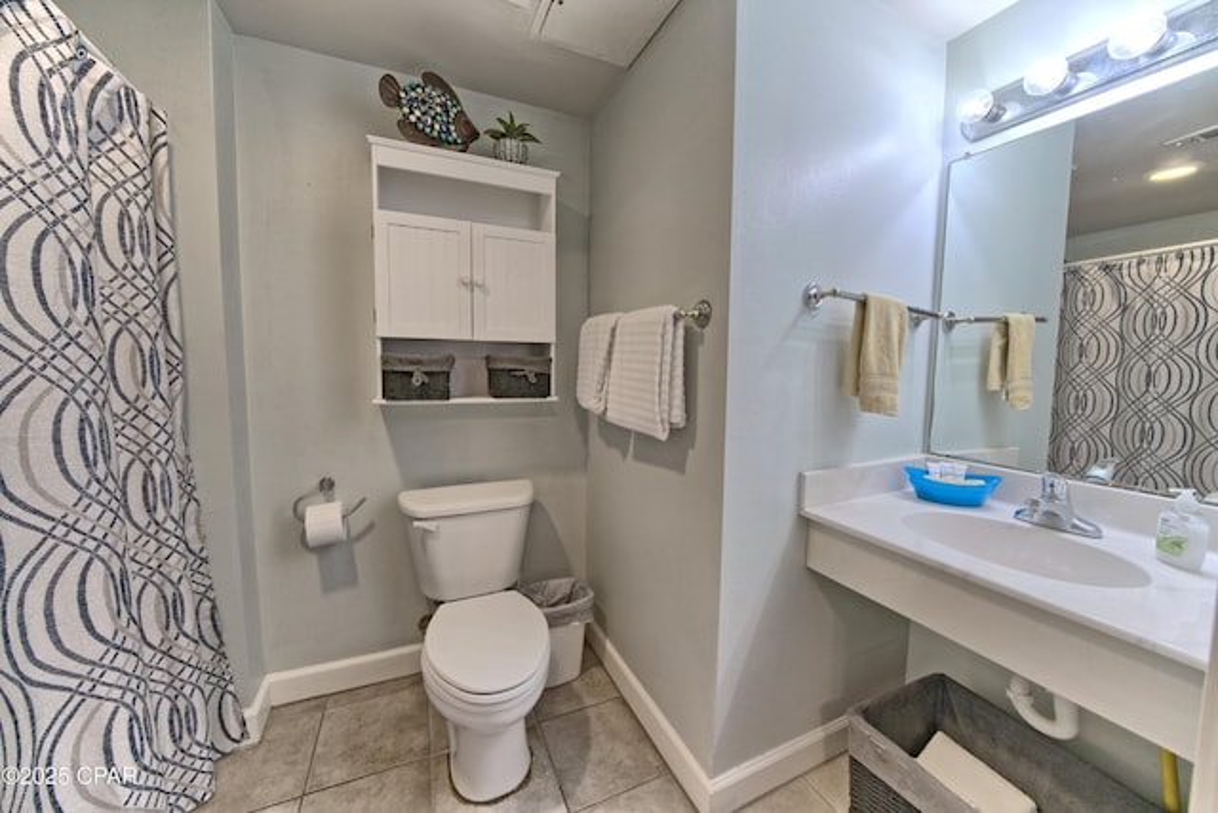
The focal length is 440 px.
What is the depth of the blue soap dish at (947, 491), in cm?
129.7
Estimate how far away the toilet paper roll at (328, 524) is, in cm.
151.2
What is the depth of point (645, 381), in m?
1.291
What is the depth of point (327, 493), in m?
1.602
